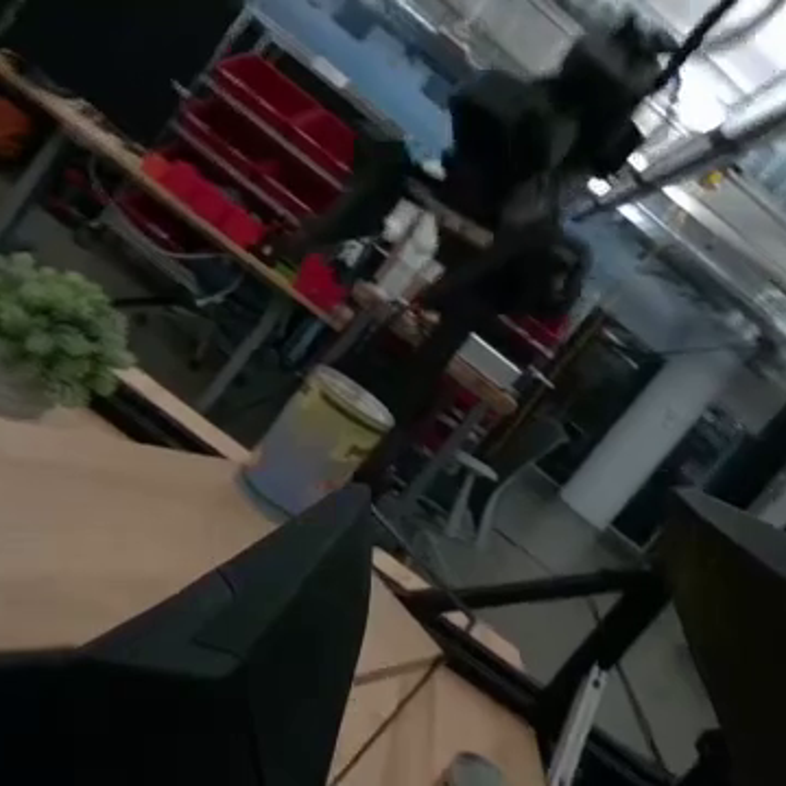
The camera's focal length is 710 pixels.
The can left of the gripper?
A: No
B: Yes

B

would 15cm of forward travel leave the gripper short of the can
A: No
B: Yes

B

